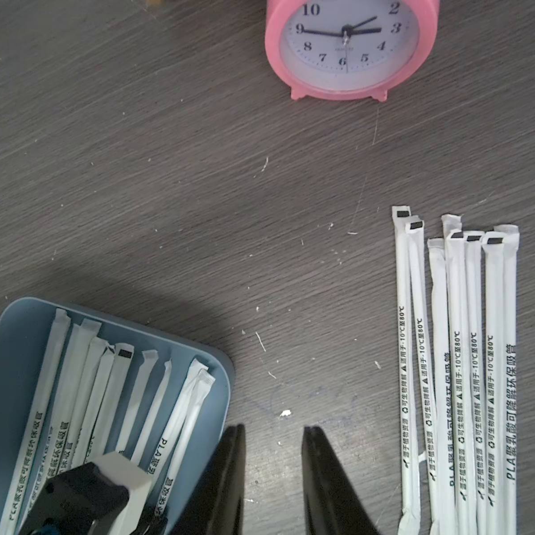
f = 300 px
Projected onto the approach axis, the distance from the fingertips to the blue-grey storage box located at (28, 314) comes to one hundred thirty millimetres.
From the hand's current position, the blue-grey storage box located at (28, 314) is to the left.
